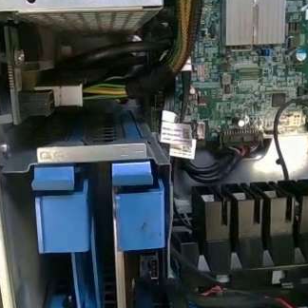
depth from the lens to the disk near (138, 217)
15.7 cm
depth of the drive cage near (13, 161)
14.7 cm
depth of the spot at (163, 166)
15.5 cm
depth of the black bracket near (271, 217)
23.4 cm
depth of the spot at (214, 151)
30.0 cm
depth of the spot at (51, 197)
15.1 cm
